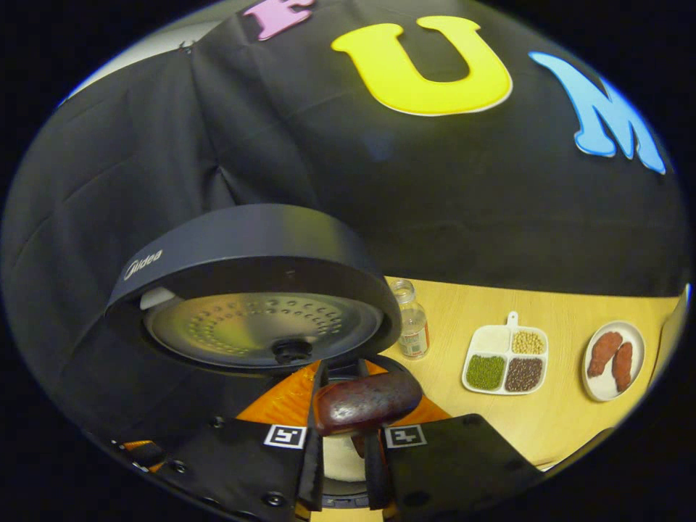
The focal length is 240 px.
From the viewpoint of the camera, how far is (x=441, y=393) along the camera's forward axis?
0.329 metres

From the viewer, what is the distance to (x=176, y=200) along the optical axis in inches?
23.85

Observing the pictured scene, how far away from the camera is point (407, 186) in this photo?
48.6 cm

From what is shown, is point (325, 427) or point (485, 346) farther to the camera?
point (485, 346)

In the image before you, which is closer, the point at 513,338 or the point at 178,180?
the point at 513,338

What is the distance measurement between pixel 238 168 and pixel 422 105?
1.722ft

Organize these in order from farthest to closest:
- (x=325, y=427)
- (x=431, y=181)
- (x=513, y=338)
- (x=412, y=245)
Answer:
(x=412, y=245), (x=431, y=181), (x=513, y=338), (x=325, y=427)

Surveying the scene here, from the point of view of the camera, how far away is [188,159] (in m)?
0.569

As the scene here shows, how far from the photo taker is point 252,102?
441 mm

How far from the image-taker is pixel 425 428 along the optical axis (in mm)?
59

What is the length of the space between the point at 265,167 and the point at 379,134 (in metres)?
0.320

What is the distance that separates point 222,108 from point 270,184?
33.5 centimetres

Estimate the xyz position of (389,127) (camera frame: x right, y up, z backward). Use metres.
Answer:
(0.090, 0.323, -0.412)

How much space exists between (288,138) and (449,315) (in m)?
0.619

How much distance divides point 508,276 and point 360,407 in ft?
2.059

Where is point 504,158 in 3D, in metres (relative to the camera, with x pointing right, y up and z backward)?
(0.332, 0.247, -0.359)

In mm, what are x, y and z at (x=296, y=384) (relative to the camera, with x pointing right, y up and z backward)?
(-26, -71, -100)

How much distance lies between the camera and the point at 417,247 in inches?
22.48

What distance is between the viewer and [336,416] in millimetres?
63

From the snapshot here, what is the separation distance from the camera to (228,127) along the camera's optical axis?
1.638 ft

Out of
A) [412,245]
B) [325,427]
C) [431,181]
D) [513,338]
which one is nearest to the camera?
[325,427]

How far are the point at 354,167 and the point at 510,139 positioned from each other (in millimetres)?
367

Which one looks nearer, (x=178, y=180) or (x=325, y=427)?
(x=325, y=427)
